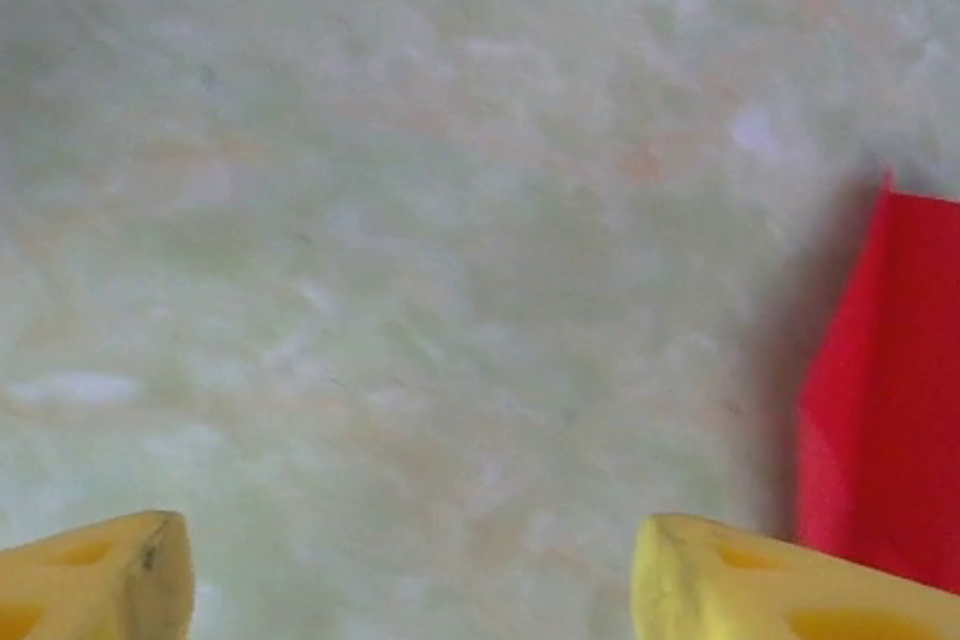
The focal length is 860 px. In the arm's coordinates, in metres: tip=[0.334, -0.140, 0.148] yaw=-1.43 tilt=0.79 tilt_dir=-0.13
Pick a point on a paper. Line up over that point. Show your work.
Paper: pixel (950, 474)
Going straight down, the gripper lands at: (275, 471)
Offset right in the picture ~ 0.194 m
Offset up in the picture ~ 0.001 m
Picture right, in the arm's axes = (cos(yaw), sin(yaw)) = (cos(-1.43), sin(-1.43)) = (0.140, -0.990)
Picture up, in the arm's axes = (-sin(yaw), cos(yaw)) = (0.990, 0.140)
Move = offset right * picture right + offset up * picture up = 0.194 * (0.140, -0.990) + 0.001 * (0.990, 0.140) = (0.028, -0.192) m
Goal = tip + move = (0.334, -0.140) + (0.028, -0.192) = (0.362, -0.332) m
Length of the move = sqrt(0.028**2 + (-0.192)**2) = 0.194 m
Lined up to begin with (within 0.02 m)? 0.194 >= 0.02, so no
